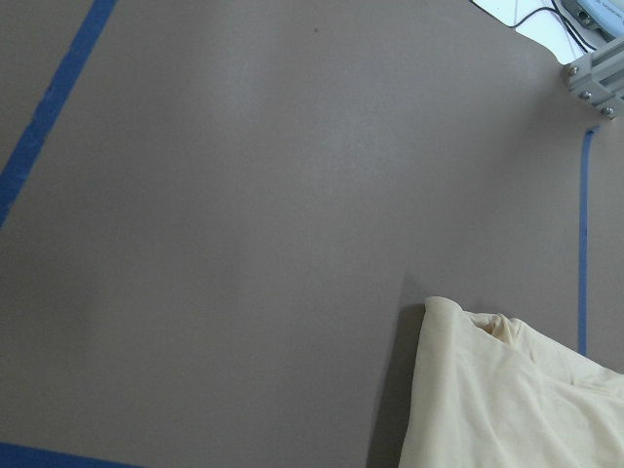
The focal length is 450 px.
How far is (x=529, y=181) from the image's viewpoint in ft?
1.227

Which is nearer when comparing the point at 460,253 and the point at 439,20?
the point at 460,253

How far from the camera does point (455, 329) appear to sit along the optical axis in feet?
0.945

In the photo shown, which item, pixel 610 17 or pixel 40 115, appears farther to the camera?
pixel 610 17

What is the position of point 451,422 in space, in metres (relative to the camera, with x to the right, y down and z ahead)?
(0.083, 0.111, 0.270)

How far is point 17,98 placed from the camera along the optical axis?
0.713 feet

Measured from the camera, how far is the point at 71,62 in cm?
23.3

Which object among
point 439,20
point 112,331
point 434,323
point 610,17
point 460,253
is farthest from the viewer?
point 610,17

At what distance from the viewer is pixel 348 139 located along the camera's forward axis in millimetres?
301

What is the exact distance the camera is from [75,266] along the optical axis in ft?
0.697

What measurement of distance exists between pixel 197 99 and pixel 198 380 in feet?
0.505

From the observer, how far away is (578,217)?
1.286 ft

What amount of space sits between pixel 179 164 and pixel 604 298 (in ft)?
1.182

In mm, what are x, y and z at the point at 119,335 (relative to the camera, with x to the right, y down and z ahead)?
(-91, 47, 214)

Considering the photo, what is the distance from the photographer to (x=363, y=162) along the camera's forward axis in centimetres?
30.2

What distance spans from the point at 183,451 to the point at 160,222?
112mm

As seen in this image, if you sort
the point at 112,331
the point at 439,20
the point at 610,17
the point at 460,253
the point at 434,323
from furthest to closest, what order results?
the point at 610,17
the point at 439,20
the point at 460,253
the point at 434,323
the point at 112,331

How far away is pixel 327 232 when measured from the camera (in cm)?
27.8

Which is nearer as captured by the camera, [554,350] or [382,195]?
[382,195]

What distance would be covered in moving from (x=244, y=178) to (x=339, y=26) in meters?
0.142

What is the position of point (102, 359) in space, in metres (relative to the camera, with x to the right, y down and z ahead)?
(-0.097, 0.056, 0.209)

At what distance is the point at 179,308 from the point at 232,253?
1.60 inches

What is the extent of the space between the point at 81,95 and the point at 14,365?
0.438ft
